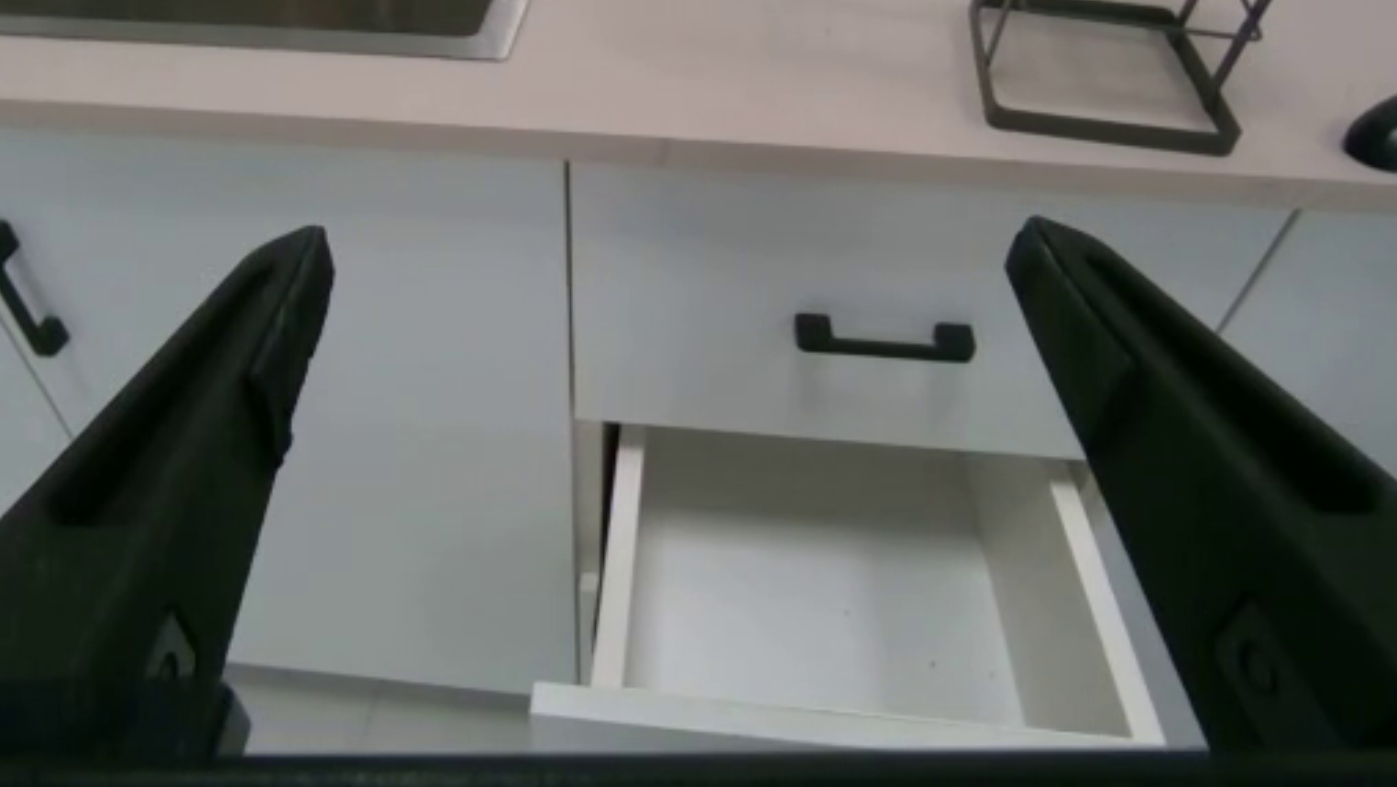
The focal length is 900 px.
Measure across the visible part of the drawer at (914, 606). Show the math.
Real span ~ 32.3 cm
Opposite edges: (602, 581), (1123, 623)
Apparent span = sqrt((1123 - 602)**2 + (623 - 581)**2) = 523 px
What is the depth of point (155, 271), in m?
0.549
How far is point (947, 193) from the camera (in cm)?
46.1
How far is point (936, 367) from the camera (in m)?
0.549
